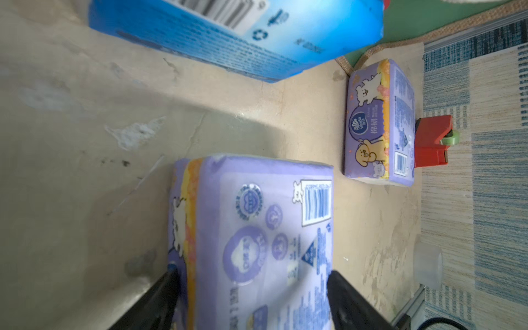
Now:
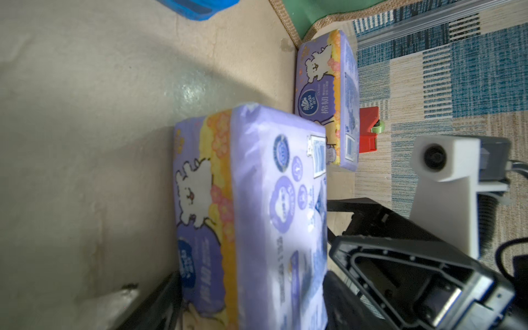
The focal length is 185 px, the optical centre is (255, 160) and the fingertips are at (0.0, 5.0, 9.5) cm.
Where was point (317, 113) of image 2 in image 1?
[367, 133]
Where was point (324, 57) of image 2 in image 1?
[373, 84]
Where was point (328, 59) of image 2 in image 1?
[378, 86]
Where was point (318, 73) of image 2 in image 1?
[368, 98]
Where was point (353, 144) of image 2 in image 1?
[405, 160]
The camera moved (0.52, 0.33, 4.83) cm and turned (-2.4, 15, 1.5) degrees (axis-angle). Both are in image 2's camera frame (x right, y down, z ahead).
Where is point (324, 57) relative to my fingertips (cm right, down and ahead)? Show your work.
In image 1: (373, 84)
Lens distortion: small
Corrected for the turn = (373, 84) rotated by (2.4, -15, -1.5) degrees = (313, 82)
Shift in y = 82 − 57 = 25 px
Pixels from centre = 82 − 160 = -78 px
Depth = (focal length × move down − pixels from centre × move ahead) / shift = (185 × 0.33 − (-78) × 4.83) / 25 = (61.05 − (-376.74)) / 25 = 437.79 / 25 = 17.5 cm
Right of the camera ≈ 6.6 cm
Down from the camera ≈ -9.1 cm
Offset = (right, down, depth) − fingertips = (6.6, -9.1, 17.5) − (0.0, 5.0, 9.5) = (6.6, -14.1, 8.0) cm
Is that point where the fingertips would close? no
